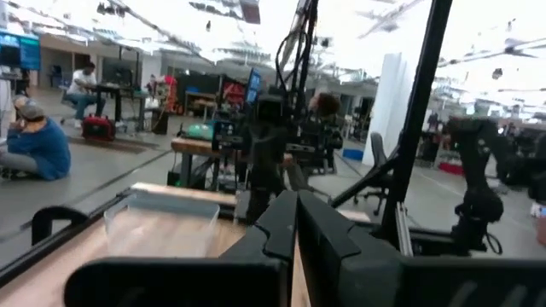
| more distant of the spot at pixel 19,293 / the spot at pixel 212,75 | The spot at pixel 212,75 |
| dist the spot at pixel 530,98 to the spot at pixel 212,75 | 5.29 m |
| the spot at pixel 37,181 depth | 2.77 m |
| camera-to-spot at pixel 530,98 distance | 4.40 m |
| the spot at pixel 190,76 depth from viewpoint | 4.99 m |
